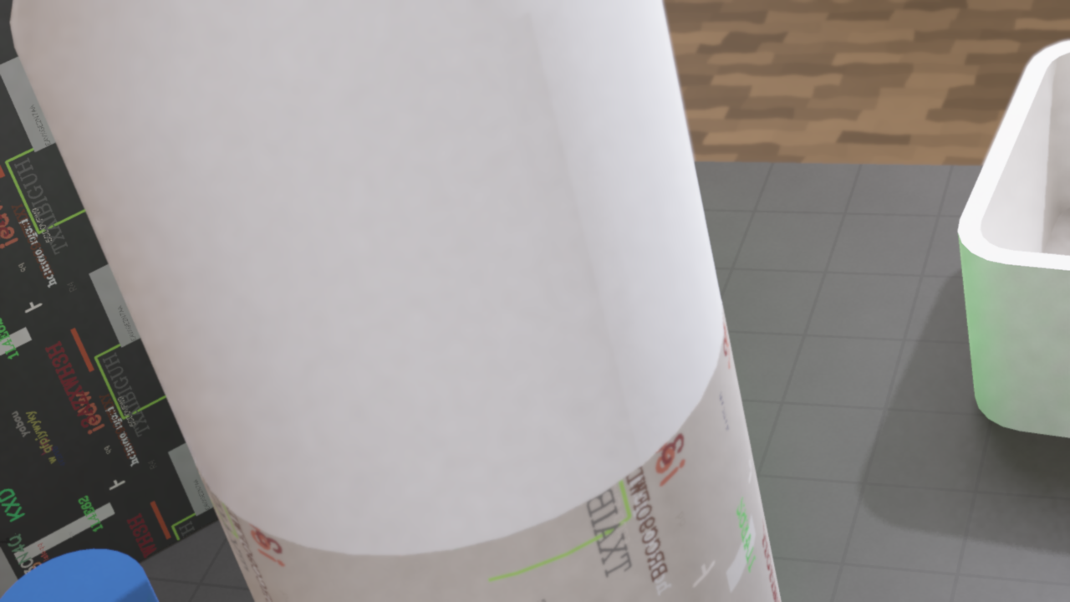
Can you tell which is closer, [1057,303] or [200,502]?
[1057,303]

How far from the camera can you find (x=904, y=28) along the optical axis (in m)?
1.912

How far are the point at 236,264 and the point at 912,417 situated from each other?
0.953 feet

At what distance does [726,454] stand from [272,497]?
7.2 centimetres

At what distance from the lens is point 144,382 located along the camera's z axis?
50.4cm

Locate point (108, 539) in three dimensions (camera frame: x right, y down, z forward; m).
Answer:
(-0.112, 0.063, 0.521)

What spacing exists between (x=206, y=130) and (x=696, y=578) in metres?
0.114

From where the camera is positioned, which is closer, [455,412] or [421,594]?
[455,412]

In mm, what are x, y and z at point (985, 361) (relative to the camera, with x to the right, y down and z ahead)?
(111, 15, 492)

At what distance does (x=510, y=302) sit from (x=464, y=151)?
0.97 inches

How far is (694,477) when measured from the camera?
30.2cm

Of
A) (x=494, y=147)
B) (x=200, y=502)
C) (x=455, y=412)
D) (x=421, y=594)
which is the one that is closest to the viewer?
(x=494, y=147)

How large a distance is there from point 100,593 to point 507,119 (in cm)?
15.1

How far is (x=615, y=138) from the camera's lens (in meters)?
0.264

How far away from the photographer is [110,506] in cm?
51.7

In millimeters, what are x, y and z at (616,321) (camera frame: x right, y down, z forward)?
(11, 3, 276)

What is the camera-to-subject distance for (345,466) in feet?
0.908

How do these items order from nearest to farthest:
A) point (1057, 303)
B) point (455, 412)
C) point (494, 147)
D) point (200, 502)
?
point (494, 147), point (455, 412), point (1057, 303), point (200, 502)

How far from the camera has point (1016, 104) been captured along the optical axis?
0.515 m

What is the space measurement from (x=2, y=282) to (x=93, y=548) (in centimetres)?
8.5

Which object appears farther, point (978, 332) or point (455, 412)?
point (978, 332)

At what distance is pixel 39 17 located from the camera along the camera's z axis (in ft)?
0.839

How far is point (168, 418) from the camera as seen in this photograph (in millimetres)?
513
